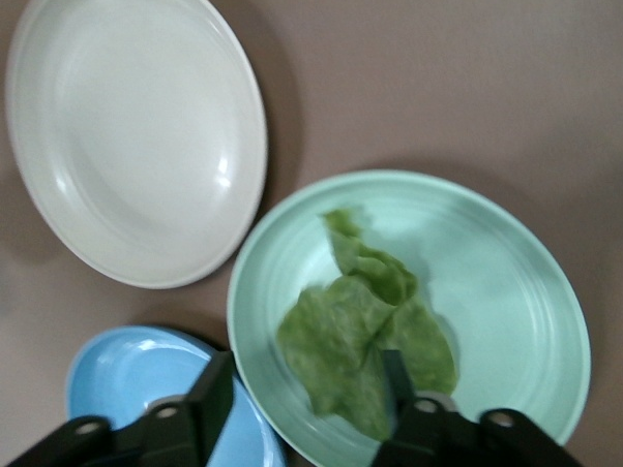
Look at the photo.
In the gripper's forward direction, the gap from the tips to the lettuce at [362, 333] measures 55 mm.
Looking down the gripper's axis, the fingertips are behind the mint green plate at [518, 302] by 46 mm.
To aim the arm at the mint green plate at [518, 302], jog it 109 mm right and 11 mm up.
